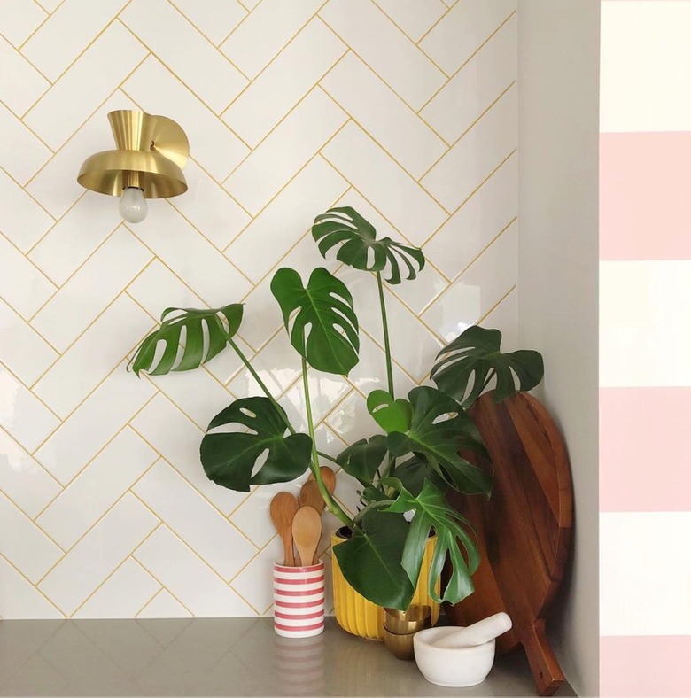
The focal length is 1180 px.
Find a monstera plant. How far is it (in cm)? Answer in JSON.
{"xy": [401, 423], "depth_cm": 167.0}
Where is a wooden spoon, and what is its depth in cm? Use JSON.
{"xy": [284, 522], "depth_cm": 186.3}
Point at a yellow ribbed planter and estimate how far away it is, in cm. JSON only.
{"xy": [367, 610], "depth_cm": 177.2}
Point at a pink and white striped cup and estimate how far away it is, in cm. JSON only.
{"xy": [298, 600], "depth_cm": 181.2}
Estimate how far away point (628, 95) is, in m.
1.489
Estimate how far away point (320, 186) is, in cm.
193.1
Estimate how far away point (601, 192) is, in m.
1.495
